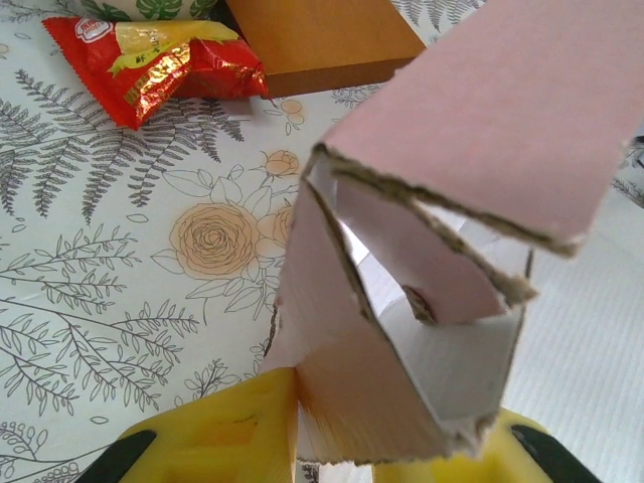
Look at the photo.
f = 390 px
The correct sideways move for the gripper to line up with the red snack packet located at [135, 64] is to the left.
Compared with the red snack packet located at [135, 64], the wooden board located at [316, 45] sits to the right in the photo.
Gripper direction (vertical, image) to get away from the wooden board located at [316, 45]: down.
